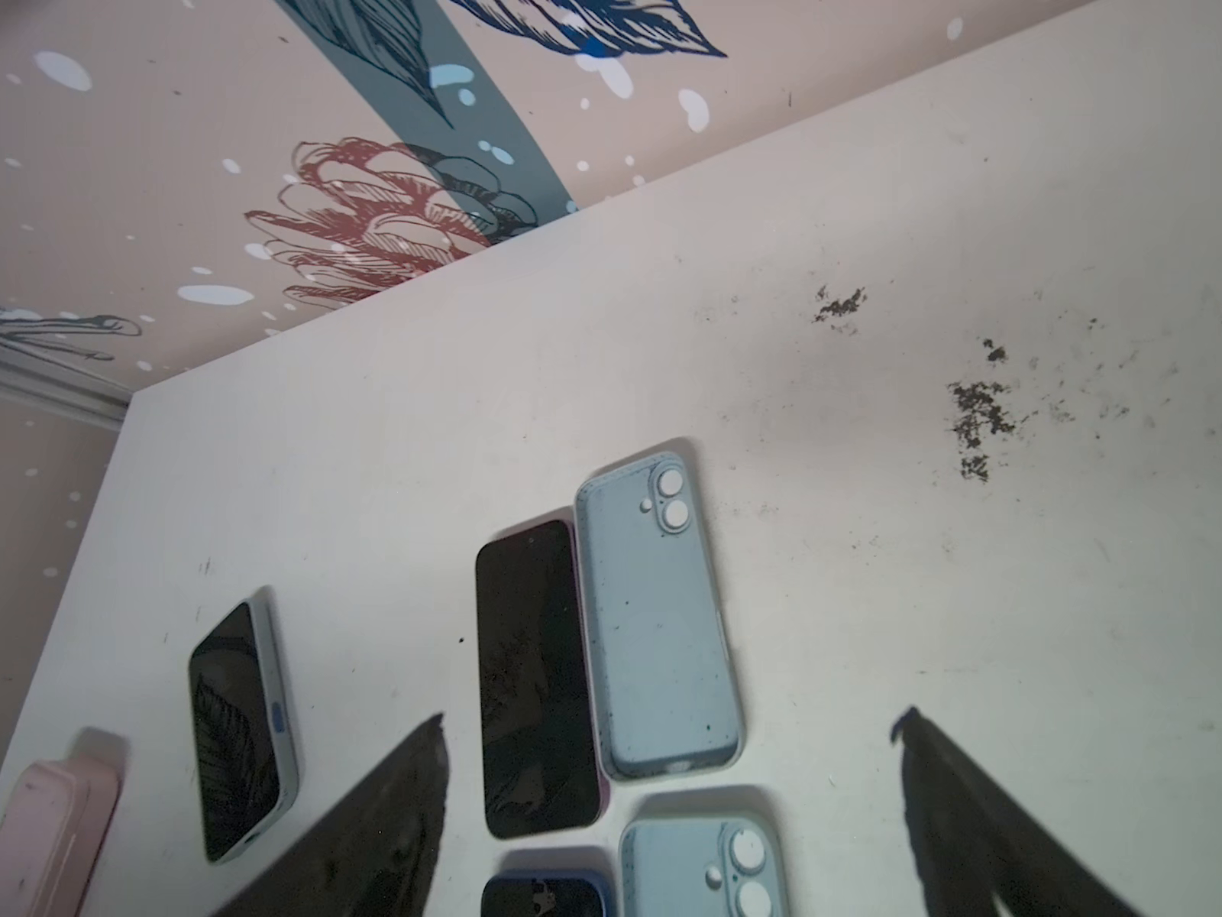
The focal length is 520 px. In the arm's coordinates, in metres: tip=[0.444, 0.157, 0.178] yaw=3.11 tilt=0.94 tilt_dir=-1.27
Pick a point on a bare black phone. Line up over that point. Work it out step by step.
Bare black phone: pixel (543, 785)
Where the gripper would land: (821, 715)
Offset right in the image: about -0.141 m
Offset up in the image: about -0.033 m
Image right, in the arm's axes = (cos(yaw), sin(yaw)) = (cos(3.11), sin(3.11)) = (-1.000, 0.032)
Image up, in the arm's axes = (-sin(yaw), cos(yaw)) = (-0.032, -1.000)
Move = offset right * image right + offset up * image up = -0.141 * (-1.000, 0.032) + (-0.033) * (-0.032, -1.000) = (0.142, 0.028) m
Target = tip + move = (0.444, 0.157) + (0.142, 0.028) = (0.586, 0.185) m
Length of the move = sqrt(0.142^2 + 0.028^2) = 0.145 m
Lined up already (within 0.02 m)? 0.145 >= 0.02, so no
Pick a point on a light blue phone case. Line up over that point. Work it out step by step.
Light blue phone case: pixel (665, 695)
Where the gripper would land: (821, 715)
Offset right in the image: about -0.075 m
Offset up in the image: about 0.007 m
Image right, in the arm's axes = (cos(yaw), sin(yaw)) = (cos(3.11), sin(3.11)) = (-1.000, 0.032)
Image up, in the arm's axes = (-sin(yaw), cos(yaw)) = (-0.032, -1.000)
Move = offset right * image right + offset up * image up = -0.075 * (-1.000, 0.032) + 0.007 * (-0.032, -1.000) = (0.075, -0.009) m
Target = tip + move = (0.444, 0.157) + (0.075, -0.009) = (0.519, 0.148) m
Length of the move = sqrt(0.075^2 + (-0.009)^2) = 0.076 m
Lined up already (within 0.02 m)? 0.076 >= 0.02, so no
